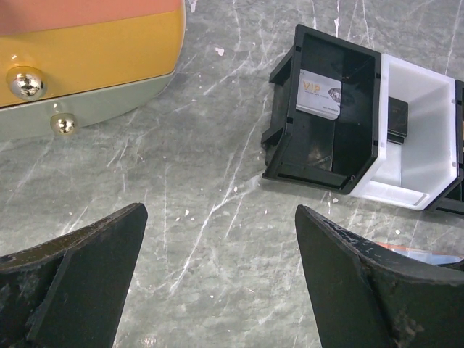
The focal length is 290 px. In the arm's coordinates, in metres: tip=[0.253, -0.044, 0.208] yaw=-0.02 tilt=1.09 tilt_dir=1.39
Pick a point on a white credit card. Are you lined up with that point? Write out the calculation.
White credit card: at (320, 92)
Going straight down, the gripper lands at: (187, 223)
Error right in the picture ≈ 0.180 m
Error up in the picture ≈ 0.184 m
Picture right, in the arm's axes = (cos(yaw), sin(yaw)) = (cos(-0.02), sin(-0.02)) = (1.000, -0.020)
Picture up, in the arm's axes = (-sin(yaw), cos(yaw)) = (0.020, 1.000)
Move = error right * picture right + error up * picture up = 0.180 * (1.000, -0.020) + 0.184 * (0.020, 1.000) = (0.184, 0.180) m
Target = tip + move = (0.253, -0.044) + (0.184, 0.180) = (0.437, 0.136) m
Distance to move = sqrt(0.184^2 + 0.180^2) = 0.257 m
Lined up (within 0.02 m)? 0.257 >= 0.02, so no
